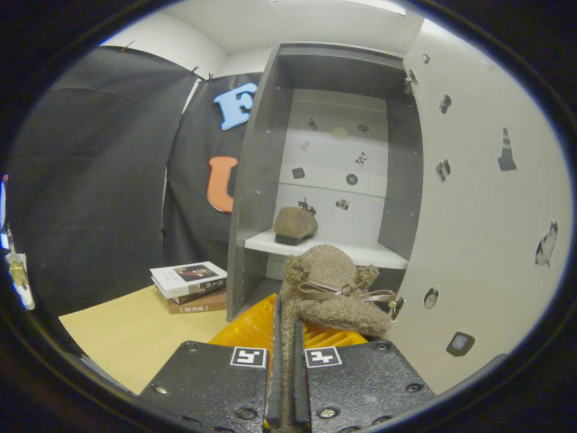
Query: Along the viewing direction, how far away is the cabinet shelf at <367, 255>? Tell me briefly.
Result: From the lens, the cabinet shelf at <367, 255> is about 39.3 cm away.
Query: In this picture, how far from the camera is the open shoe cabinet at <266, 180>? Tell me briefly.
Result: The camera sees the open shoe cabinet at <266, 180> at a depth of 49.5 cm.
Query: Which is at less depth: pixel <415, 118> or pixel <170, 106>? Tell me briefly.
Result: In the comparison between pixel <415, 118> and pixel <170, 106>, the closer to the camera is pixel <415, 118>.
Query: If I'm looking through this camera, how far away is pixel <366, 258>? Tell me briefly.
Result: Seen from the camera, pixel <366, 258> lies at a depth of 36.8 cm.
Query: Would pixel <332, 138> be more than 100 cm from the camera in this shot? Reply YES or NO.
Result: NO
Query: nearer the camera? pixel <213, 336> or pixel <288, 113>
Tell me briefly.
Result: Of pixel <213, 336> and pixel <288, 113>, the lower depth value goes to pixel <213, 336>.
